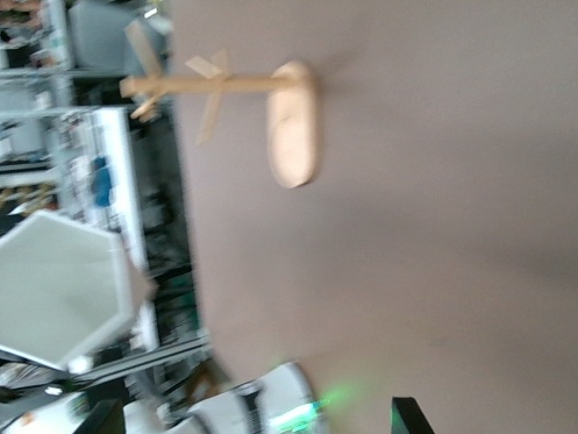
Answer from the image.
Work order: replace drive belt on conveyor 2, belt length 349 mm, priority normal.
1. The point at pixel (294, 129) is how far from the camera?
81.9 cm
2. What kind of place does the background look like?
A cluttered workshop or lab
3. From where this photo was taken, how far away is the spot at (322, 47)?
73.7 cm
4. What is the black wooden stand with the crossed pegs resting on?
The stand is light wood, not black; it's on a plain brownish surface
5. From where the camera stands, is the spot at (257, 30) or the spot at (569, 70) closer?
the spot at (569, 70)
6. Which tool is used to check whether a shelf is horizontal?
A spirit level
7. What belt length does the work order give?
349 mm
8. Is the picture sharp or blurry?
Somewhat blurry
